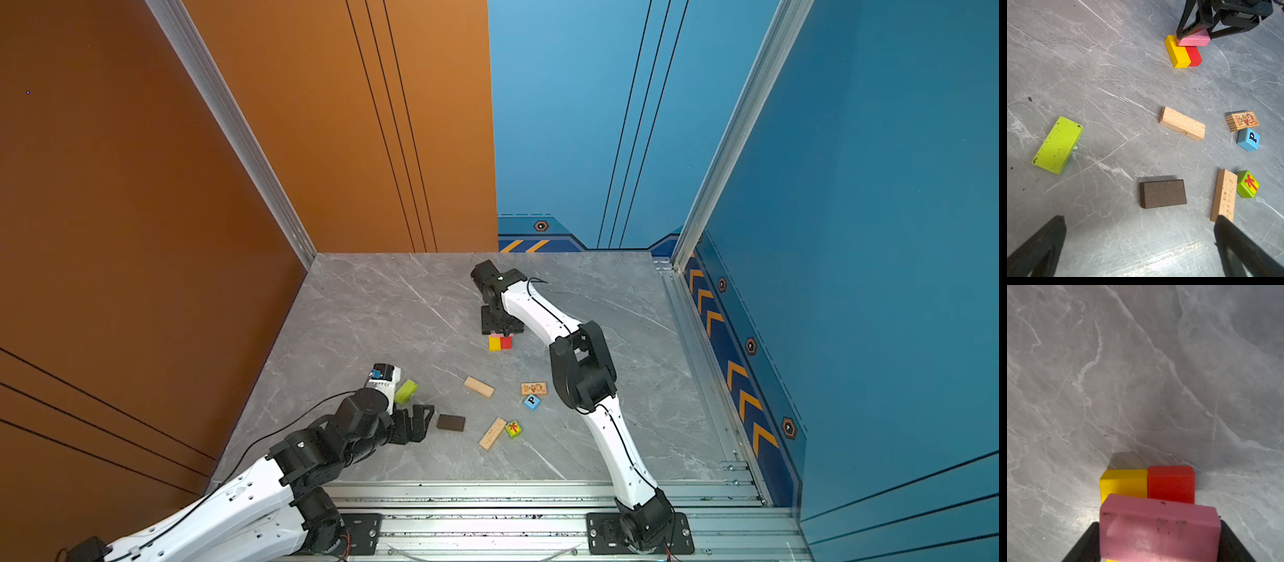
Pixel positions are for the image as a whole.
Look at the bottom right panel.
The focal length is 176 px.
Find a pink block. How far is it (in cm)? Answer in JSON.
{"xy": [1158, 538], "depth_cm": 8.7}
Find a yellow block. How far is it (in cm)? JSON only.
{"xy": [1123, 482], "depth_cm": 10.9}
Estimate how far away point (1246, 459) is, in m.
0.120
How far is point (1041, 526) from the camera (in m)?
0.133
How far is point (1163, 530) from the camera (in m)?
0.086
